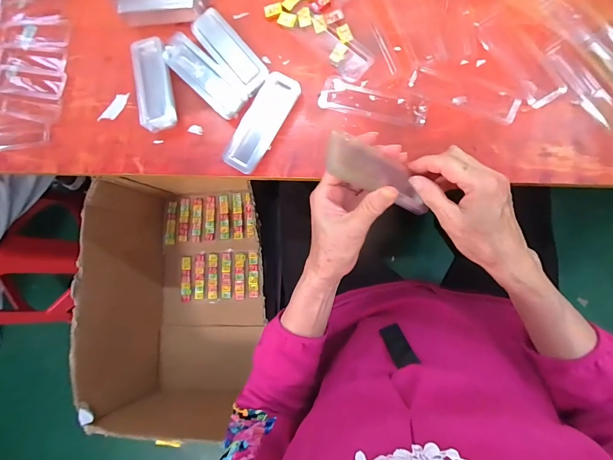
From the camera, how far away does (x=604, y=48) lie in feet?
1.298

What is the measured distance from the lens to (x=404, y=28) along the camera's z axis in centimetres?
44.1

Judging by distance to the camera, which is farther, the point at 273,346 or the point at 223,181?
the point at 223,181

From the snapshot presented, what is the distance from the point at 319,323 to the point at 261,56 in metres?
0.380

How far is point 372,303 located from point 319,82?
32.6 centimetres

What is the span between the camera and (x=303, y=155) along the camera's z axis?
0.464m

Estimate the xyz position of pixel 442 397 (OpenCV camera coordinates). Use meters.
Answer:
(0.120, 0.148, 0.297)

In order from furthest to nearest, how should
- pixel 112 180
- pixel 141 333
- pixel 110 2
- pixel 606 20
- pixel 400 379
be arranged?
pixel 141 333 → pixel 112 180 → pixel 110 2 → pixel 606 20 → pixel 400 379

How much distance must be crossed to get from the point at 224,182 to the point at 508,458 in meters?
0.913

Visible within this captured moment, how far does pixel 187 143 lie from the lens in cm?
50.4

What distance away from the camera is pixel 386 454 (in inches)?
10.53

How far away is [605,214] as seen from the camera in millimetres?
974

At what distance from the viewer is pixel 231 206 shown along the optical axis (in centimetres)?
91.4

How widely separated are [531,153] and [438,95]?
13.2cm

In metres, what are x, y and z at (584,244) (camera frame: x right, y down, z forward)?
(0.815, 0.042, 0.986)

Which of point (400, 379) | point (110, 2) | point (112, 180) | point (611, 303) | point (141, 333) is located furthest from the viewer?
point (611, 303)

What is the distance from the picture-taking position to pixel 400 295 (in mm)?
519

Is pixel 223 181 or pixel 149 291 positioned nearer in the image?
pixel 149 291

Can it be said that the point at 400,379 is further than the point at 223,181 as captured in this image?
No

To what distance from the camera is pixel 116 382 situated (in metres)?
0.767

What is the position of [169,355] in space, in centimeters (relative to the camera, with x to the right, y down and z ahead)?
(-36.0, 33.1, 88.7)

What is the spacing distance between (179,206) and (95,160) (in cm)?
44.2

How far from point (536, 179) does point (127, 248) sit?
83.3 cm
